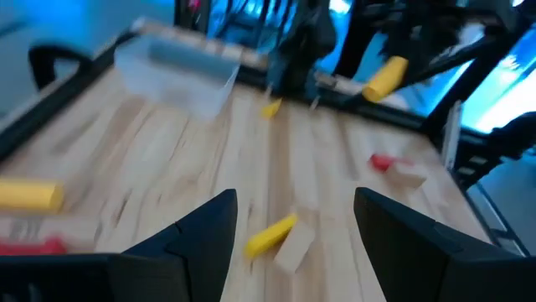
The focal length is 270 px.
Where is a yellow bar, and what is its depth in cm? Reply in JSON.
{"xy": [270, 235], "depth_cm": 32.3}
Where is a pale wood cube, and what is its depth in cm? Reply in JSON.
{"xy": [294, 248], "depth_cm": 33.0}
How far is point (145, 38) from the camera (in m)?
0.510
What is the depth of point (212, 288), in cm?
7.6
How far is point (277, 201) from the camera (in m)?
0.394
